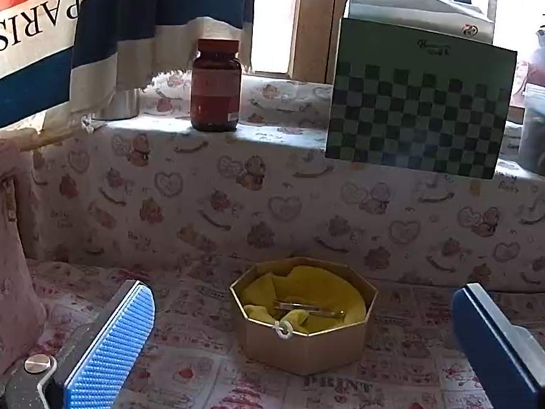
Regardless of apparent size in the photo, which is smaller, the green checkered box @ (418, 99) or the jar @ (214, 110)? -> The jar
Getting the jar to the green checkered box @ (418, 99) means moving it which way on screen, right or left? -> Right
